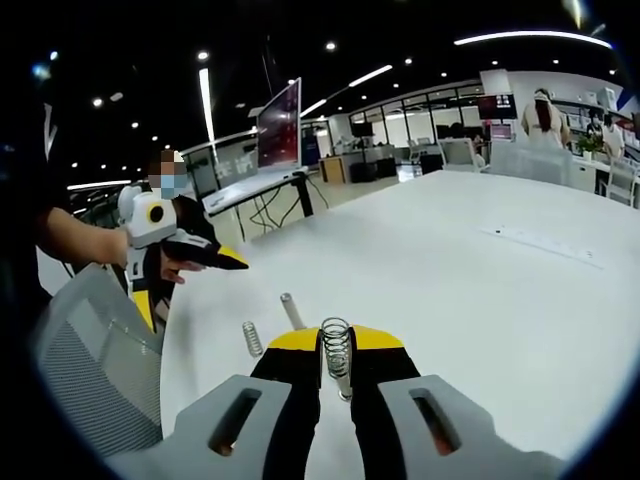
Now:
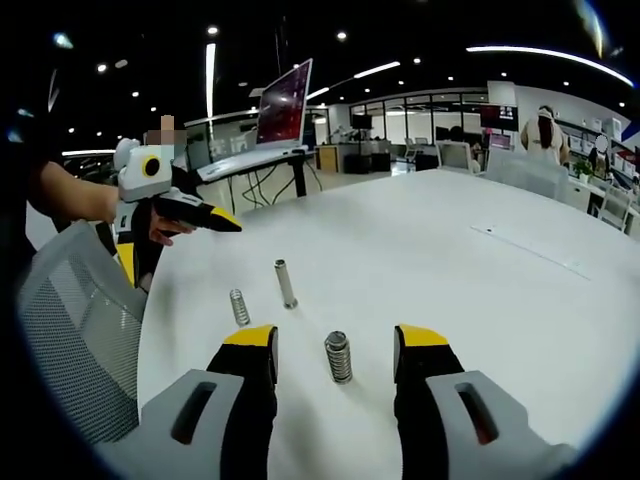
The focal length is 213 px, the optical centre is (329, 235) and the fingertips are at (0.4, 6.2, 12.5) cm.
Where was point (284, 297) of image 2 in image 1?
[294, 327]
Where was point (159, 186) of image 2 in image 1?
[165, 230]
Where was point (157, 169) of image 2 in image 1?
[161, 215]
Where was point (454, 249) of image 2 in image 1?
[462, 257]
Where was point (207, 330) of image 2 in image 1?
[224, 360]
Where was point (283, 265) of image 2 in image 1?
[289, 298]
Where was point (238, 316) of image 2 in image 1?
[251, 347]
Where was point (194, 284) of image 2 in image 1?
[209, 316]
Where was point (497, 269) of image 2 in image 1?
[506, 273]
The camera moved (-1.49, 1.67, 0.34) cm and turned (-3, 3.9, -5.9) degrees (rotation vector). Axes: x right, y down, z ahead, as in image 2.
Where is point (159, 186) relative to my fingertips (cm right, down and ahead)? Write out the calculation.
Same point in image 1: (165, 230)
Lens distortion: too large to triangulate
Depth ≈ 20.1 cm
Right of the camera ≈ -21.6 cm
Down from the camera ≈ -6.3 cm
Offset = (right, down, depth) − fingertips = (-21.6, -6.3, 20.1) − (0.4, 6.2, 12.5) = (-22.0, -12.5, 7.6) cm
Between the fingers? no
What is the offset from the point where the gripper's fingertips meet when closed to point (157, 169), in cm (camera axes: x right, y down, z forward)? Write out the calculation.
Same point in image 1: (161, 215)
Lens distortion: too large to triangulate
Depth ≈ 18.7 cm
Right of the camera ≈ -21.0 cm
Down from the camera ≈ -8.1 cm
Offset = (right, down, depth) − fingertips = (-21.0, -8.1, 18.7) − (0.4, 6.2, 12.5) = (-21.4, -14.3, 6.2) cm
Between the fingers? no
